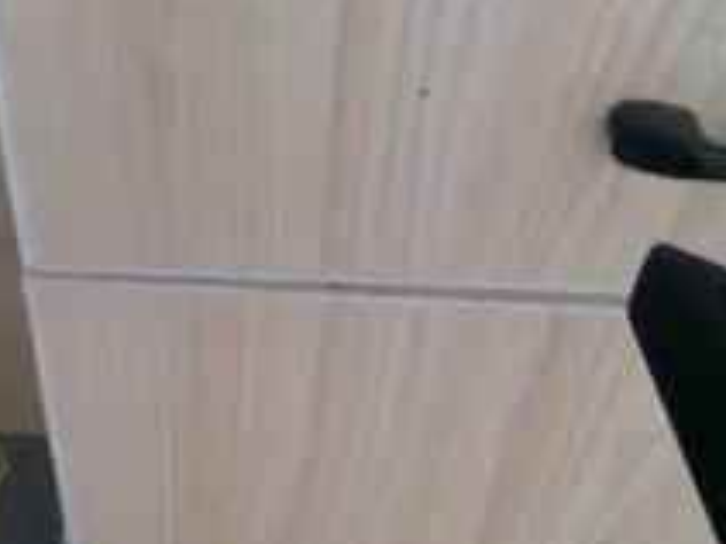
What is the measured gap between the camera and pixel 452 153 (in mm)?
316

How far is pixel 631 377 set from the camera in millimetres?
412

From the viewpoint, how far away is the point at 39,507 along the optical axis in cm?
113.5

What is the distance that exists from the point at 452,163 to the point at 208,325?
10.4cm

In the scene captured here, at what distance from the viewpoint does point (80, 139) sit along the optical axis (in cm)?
30.0

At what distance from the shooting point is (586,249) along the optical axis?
355mm

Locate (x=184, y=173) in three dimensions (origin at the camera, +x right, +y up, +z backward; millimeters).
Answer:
(-50, 28, -315)

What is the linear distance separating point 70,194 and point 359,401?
14.6 cm

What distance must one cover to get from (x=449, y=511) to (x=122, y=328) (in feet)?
0.557

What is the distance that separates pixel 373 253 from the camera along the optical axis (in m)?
0.350

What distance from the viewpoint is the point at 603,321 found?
15.17 inches

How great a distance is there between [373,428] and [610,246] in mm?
121

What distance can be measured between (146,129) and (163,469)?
0.618 feet

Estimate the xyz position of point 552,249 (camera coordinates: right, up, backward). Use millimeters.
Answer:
(54, 6, -354)

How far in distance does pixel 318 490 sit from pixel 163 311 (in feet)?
0.424

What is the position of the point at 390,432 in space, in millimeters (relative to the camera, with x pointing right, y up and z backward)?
(9, -60, -431)

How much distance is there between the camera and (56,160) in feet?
1.003

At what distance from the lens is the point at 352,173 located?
0.320 meters
